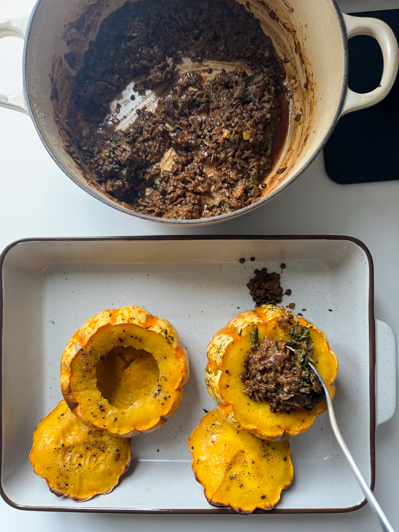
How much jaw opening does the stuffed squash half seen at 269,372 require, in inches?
4.6
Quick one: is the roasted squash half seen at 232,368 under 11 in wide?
yes
